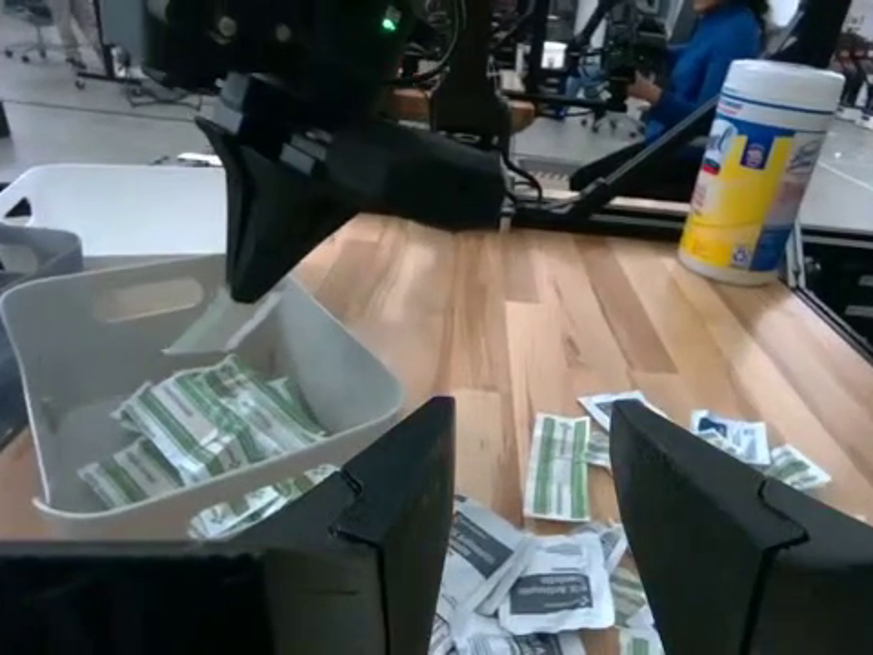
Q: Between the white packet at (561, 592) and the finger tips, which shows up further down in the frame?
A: the white packet at (561, 592)
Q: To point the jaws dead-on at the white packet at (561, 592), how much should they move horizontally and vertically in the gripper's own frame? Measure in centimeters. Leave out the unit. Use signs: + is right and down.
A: [+2, +15]
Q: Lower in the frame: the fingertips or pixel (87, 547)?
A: pixel (87, 547)
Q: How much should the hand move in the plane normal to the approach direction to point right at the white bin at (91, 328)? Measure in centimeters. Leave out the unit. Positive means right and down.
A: [-23, +5]
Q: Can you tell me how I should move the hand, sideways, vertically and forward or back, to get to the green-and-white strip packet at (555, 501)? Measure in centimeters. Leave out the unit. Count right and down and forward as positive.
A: [+2, +14, +18]
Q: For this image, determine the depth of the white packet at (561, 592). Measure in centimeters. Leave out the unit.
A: 27
